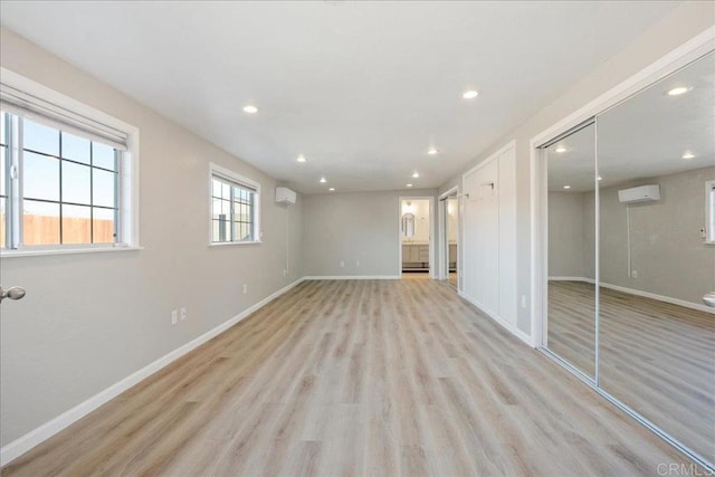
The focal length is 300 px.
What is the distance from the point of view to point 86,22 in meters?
1.56

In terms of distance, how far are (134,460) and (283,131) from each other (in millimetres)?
2873

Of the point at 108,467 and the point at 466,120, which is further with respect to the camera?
the point at 466,120

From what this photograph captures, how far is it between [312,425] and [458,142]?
11.2 feet

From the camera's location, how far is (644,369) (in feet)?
7.27

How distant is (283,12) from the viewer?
5.02ft

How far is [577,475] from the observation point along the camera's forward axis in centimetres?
142

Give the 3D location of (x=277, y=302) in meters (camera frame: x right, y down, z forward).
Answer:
(-1.42, 1.14, 5.36)

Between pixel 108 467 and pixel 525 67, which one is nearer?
pixel 108 467

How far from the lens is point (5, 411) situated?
5.06ft

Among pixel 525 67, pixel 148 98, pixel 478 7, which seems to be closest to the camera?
pixel 478 7

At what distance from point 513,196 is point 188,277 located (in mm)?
3639

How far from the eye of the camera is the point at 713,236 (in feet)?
5.17

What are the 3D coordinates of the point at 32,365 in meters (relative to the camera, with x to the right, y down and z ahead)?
(-1.81, 0.71, 1.67)

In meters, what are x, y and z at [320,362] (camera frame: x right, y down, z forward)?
(-0.34, 1.13, 2.74)

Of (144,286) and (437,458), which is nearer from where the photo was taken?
(437,458)

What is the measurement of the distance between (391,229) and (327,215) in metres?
1.77

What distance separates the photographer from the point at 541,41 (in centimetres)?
178

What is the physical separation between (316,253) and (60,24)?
6.83 m

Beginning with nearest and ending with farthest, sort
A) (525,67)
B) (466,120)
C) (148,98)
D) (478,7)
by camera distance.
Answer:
(478,7)
(525,67)
(148,98)
(466,120)

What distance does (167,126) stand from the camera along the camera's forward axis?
9.25ft

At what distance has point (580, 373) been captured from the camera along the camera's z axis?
2.40 metres

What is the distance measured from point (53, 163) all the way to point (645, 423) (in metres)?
3.96
